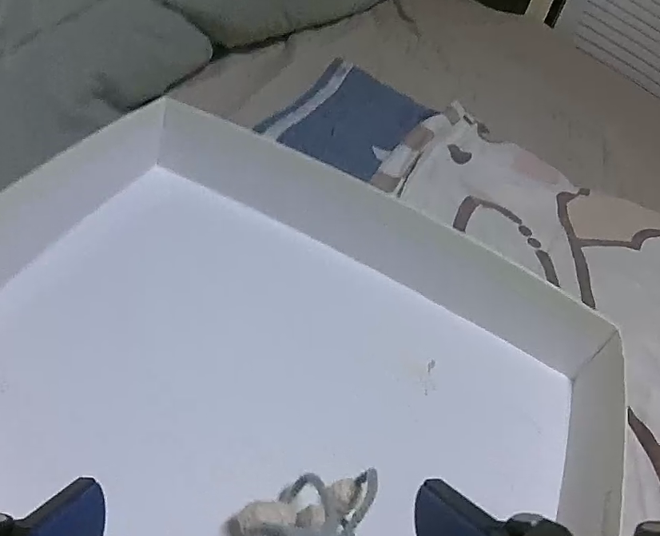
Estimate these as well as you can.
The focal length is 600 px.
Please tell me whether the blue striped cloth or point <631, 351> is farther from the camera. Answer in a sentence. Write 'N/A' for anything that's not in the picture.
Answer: Comparing the blue striped cloth with point <631, 351>, the object at greater depth is the blue striped cloth.
